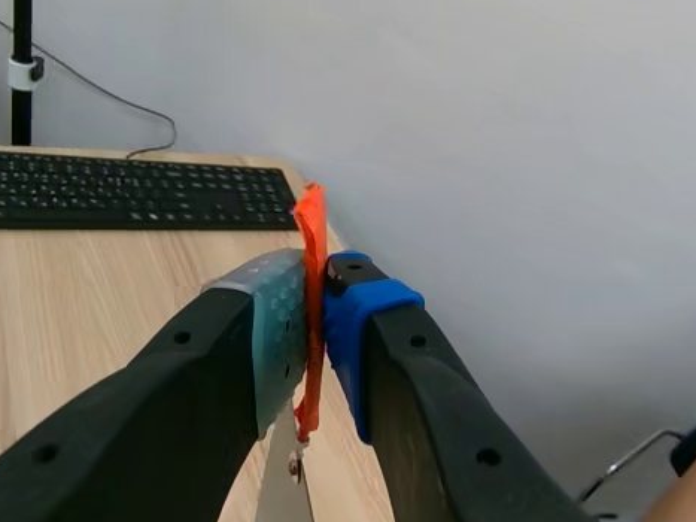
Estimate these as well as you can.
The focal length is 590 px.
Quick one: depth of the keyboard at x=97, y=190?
0.660 meters
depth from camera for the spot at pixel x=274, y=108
0.828 meters
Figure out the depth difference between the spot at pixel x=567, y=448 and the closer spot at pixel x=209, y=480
0.927 meters
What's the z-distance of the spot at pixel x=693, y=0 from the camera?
0.626 meters
